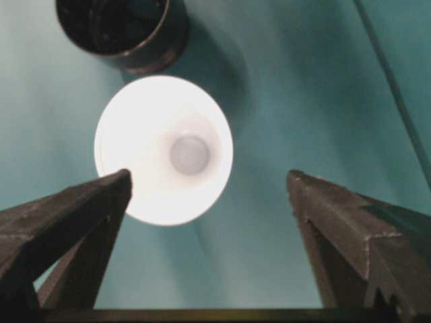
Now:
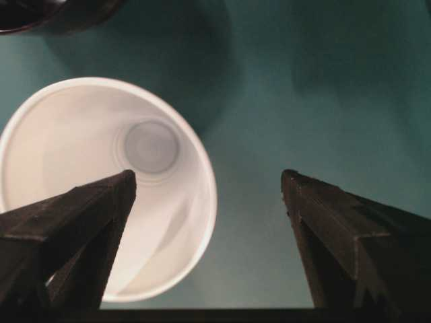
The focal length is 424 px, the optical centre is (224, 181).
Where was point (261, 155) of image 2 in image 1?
[269, 161]
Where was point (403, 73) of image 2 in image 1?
[369, 101]
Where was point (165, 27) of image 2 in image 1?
[203, 74]
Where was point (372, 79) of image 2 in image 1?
[348, 106]
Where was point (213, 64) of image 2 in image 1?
[235, 97]
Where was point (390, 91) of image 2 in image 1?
[361, 114]
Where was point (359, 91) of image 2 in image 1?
[338, 114]
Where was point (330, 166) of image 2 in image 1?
[320, 169]
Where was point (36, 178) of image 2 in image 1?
[112, 154]
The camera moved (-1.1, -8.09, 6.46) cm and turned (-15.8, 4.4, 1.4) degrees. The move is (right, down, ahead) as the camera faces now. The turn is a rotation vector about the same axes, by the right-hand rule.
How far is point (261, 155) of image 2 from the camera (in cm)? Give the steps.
In image 1: (269, 161)
Lens distortion: small
Without the rotation = (269, 161) rotated by (15.8, -4.4, -1.4) degrees = (236, 39)
Parallax in y = 39 - 155 = -116 px
Pixels from centre = 39 - 181 = -142 px
Depth = (focal length * move down - pixels from centre * move ahead) / parallax = (424 * (-8.09) - (-142) * 6.46) / (-116) = (-3430.16 - (-917.32)) / (-116) = -2512.84 / (-116) = 21.7 cm
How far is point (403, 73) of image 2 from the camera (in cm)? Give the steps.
In image 1: (369, 101)
Lens distortion: small
Without the rotation = (369, 101) rotated by (15.8, -4.4, -1.4) degrees = (342, -30)
Parallax in y = -30 - 73 = -103 px
Pixels from centre = -30 - 181 = -211 px
Depth = (focal length * move down - pixels from centre * move ahead) / parallax = (424 * (-8.09) - (-211) * 6.46) / (-103) = (-3430.16 - (-1363.06)) / (-103) = -2067.1 / (-103) = 20.1 cm
